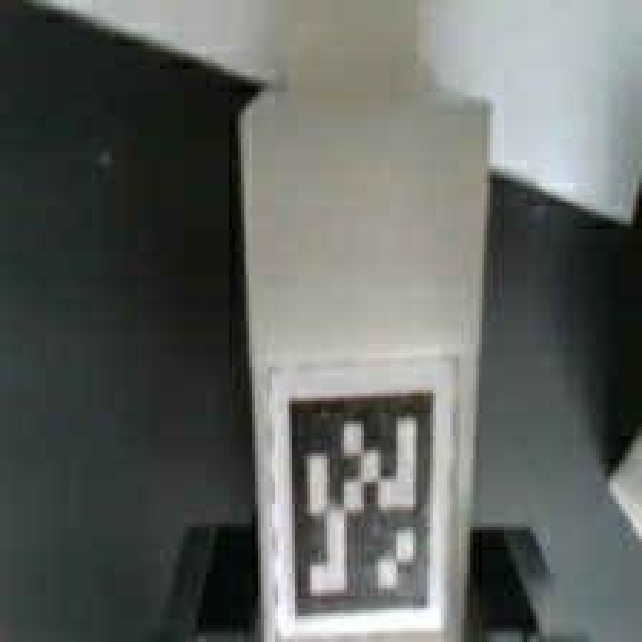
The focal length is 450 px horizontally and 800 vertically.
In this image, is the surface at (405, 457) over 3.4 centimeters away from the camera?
Yes
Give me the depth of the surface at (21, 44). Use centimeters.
8.1 centimeters
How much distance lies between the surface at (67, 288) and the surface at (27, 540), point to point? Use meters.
0.033 meters
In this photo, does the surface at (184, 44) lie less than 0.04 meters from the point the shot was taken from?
No
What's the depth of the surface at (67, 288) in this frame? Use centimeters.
8.8 centimeters
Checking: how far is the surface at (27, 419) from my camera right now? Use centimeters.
9.1 centimeters
